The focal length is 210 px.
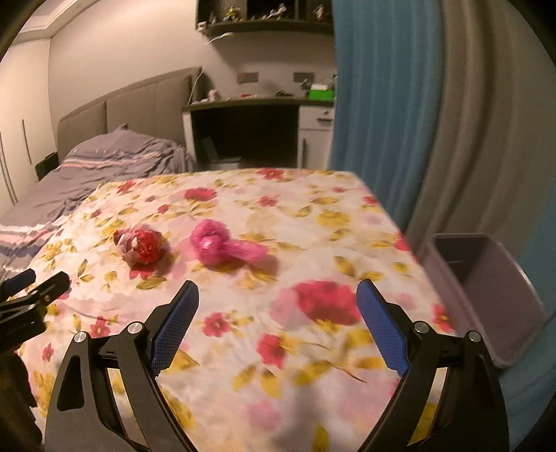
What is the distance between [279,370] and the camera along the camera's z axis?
0.555 ft

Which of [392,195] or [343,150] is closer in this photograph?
[392,195]

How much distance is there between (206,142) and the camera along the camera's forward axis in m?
1.412

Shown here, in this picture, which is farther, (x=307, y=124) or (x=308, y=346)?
(x=307, y=124)

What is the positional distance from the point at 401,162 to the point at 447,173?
0.177 m

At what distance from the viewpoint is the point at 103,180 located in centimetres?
88.7

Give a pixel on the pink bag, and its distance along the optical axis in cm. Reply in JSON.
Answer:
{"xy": [222, 243], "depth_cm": 26.4}

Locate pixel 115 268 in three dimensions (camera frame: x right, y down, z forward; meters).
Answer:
(-0.252, 0.063, 0.261)

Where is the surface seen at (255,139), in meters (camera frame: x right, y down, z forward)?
(-0.152, -0.632, 1.451)

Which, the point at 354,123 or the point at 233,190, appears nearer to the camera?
the point at 233,190

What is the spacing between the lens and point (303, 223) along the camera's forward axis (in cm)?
35.9

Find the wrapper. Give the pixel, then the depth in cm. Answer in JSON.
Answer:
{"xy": [140, 245], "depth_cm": 24.8}

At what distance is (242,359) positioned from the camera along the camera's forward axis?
17.7 centimetres

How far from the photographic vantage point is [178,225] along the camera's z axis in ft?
1.158

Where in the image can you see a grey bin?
(487, 296)

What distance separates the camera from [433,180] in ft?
1.294

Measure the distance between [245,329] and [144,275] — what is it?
16.7 cm

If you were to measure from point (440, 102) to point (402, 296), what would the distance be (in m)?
0.427

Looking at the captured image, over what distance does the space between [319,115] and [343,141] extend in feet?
0.814

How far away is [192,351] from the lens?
0.590 feet
